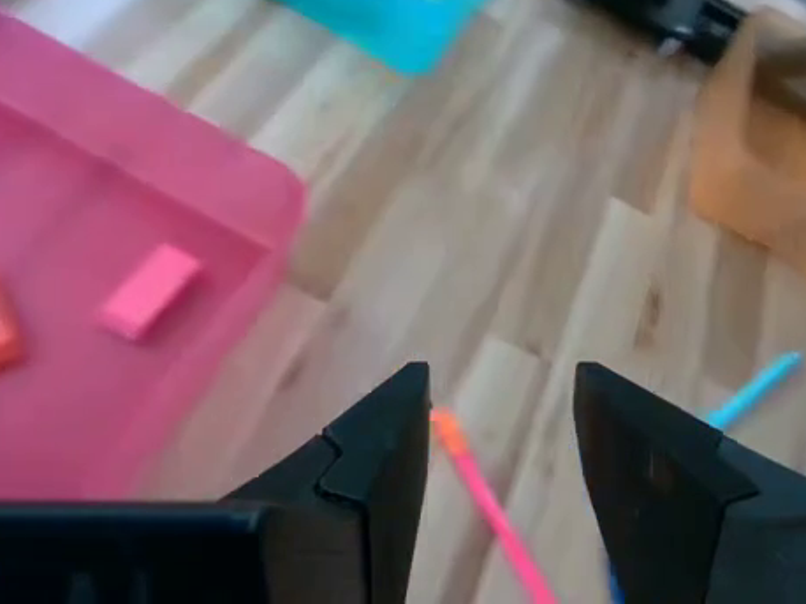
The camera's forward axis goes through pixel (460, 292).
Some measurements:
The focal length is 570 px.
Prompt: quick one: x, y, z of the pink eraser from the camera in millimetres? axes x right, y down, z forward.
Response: (-153, -1, 282)

